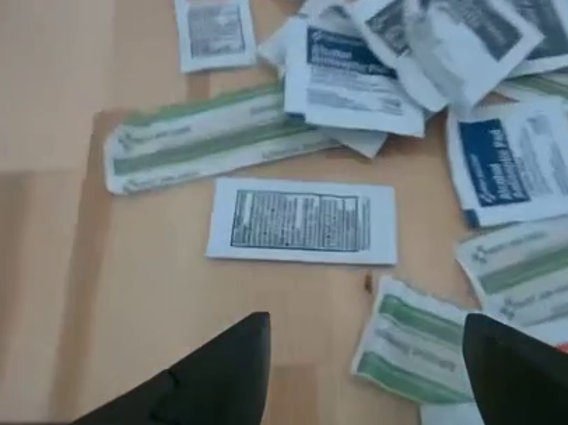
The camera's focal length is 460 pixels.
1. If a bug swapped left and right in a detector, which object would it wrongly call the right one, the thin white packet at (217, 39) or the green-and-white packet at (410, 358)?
the thin white packet
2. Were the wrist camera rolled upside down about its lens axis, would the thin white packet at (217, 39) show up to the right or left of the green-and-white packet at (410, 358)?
right
